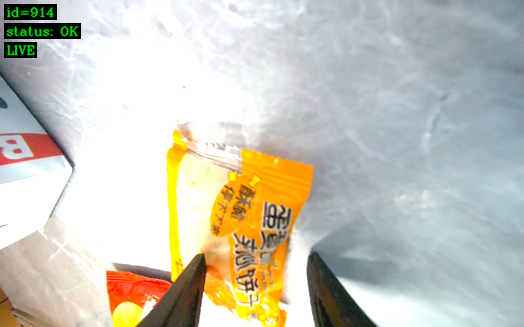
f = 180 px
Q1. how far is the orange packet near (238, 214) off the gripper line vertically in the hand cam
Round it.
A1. 3 cm up relative to the gripper axis.

